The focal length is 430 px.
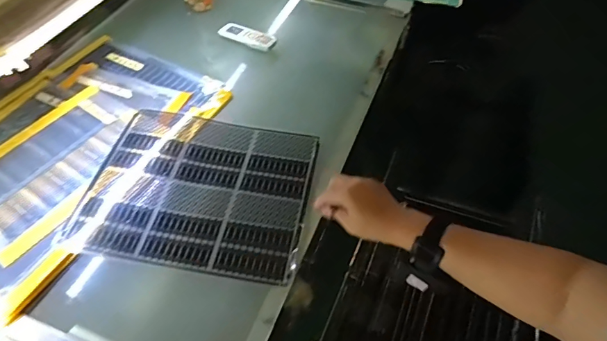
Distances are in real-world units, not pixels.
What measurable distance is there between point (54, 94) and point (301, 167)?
1.922 feet

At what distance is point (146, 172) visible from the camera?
2.782ft

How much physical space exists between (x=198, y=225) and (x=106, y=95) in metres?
0.42

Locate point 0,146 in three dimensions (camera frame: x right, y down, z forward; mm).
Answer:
(-612, -48, 865)

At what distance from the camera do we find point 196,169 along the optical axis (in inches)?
33.87

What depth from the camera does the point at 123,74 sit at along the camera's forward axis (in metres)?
1.03

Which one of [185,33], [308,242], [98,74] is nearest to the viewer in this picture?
[308,242]

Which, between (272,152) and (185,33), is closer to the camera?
(272,152)

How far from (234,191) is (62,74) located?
540 mm

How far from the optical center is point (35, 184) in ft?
2.70

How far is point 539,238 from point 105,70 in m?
1.43

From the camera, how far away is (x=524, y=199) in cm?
149.1

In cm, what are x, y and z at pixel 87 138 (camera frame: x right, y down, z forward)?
(-45.3, -6.8, 89.7)

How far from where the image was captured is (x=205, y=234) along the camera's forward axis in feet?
2.54

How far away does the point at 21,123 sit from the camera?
2.977 ft

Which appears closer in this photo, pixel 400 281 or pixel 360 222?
pixel 360 222

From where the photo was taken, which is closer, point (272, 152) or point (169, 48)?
point (272, 152)

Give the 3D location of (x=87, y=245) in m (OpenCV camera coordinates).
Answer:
(-0.374, 0.130, 0.740)

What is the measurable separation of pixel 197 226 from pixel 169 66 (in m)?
0.46

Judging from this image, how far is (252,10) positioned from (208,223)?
2.758 ft

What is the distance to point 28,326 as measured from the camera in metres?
0.66

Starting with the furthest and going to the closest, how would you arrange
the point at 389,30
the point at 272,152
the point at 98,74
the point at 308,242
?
the point at 389,30 → the point at 98,74 → the point at 272,152 → the point at 308,242

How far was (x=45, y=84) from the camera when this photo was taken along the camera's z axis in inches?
38.51
